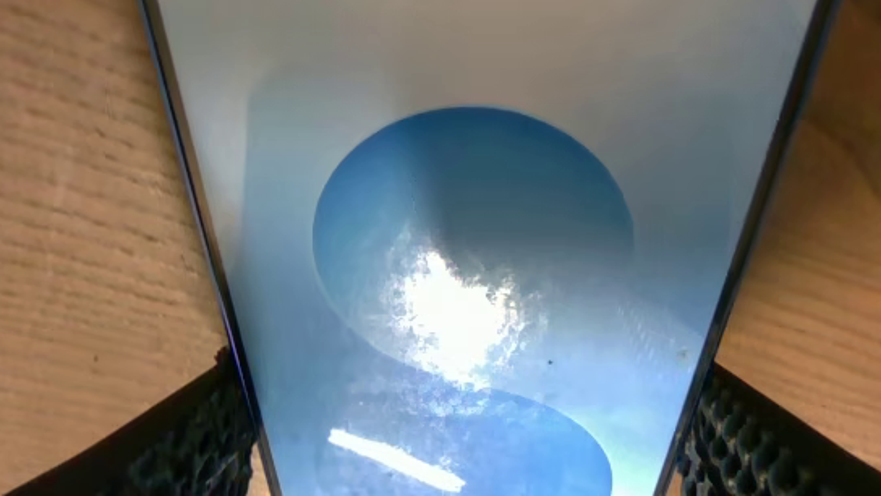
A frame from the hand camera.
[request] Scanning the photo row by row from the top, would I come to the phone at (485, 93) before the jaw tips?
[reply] yep
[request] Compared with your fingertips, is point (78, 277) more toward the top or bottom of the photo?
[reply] top
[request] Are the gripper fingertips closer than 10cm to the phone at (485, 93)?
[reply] yep
